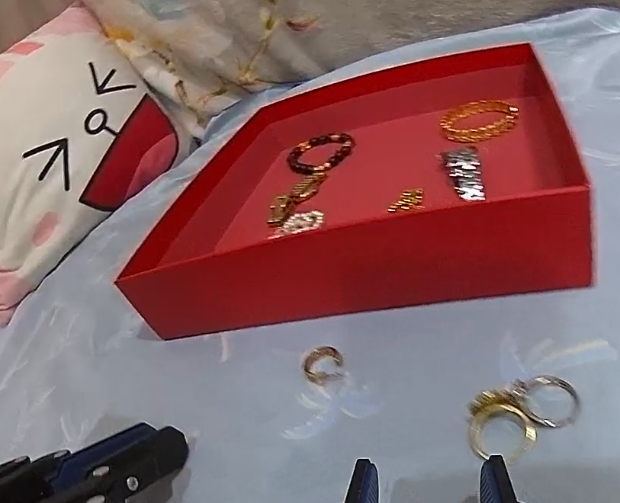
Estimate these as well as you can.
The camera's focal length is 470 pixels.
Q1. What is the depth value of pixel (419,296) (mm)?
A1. Maybe 200 mm.

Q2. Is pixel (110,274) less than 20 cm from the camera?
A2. No.

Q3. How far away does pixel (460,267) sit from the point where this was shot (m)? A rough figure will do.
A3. I'd say 0.18 m.

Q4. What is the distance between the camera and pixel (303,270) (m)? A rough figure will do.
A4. I'd say 0.21 m.

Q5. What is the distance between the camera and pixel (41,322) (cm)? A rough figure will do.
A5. The camera is 42 cm from pixel (41,322).

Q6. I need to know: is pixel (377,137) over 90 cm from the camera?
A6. No.

